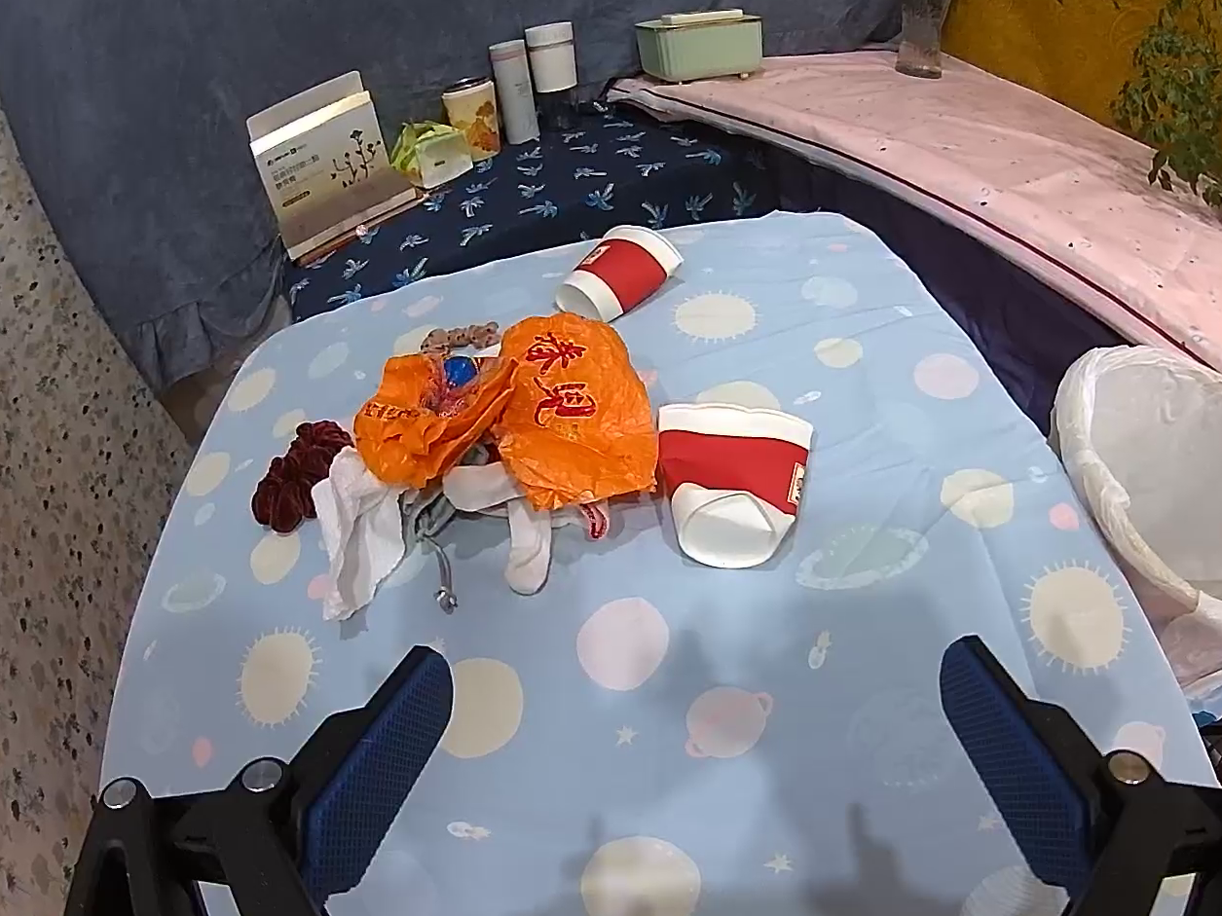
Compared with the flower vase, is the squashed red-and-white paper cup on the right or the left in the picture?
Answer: left
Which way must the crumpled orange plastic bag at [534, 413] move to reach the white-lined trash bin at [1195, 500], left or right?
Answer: right
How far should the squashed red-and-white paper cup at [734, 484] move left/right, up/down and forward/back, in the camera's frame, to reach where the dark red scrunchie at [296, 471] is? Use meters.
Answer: left 0.301 meters, up 0.006 meters and forward 0.061 meters
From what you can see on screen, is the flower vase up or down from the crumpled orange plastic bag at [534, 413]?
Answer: up
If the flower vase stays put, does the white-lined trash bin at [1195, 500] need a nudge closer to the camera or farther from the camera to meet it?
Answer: farther
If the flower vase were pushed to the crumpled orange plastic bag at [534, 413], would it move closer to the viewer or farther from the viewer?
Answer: closer
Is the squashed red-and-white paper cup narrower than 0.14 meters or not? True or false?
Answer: true
